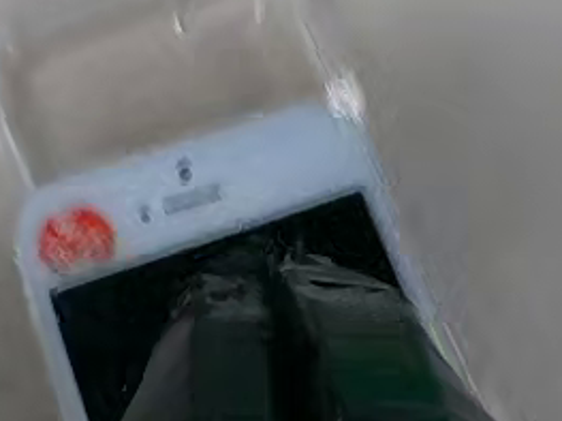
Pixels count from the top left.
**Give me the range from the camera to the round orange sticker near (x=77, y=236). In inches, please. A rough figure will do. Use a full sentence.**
Measured from the camera, the round orange sticker near (x=77, y=236) is 5in away.

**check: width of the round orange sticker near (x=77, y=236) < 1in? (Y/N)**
Y.

